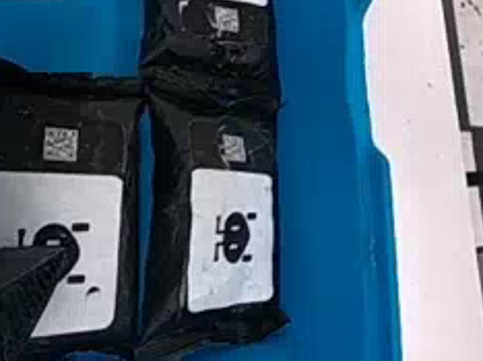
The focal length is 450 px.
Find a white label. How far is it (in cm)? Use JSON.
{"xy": [232, 194], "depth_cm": 22.6}
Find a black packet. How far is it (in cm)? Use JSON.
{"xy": [48, 157], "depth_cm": 18.9}
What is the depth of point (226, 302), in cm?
21.7
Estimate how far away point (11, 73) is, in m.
0.188
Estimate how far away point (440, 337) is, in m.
0.334
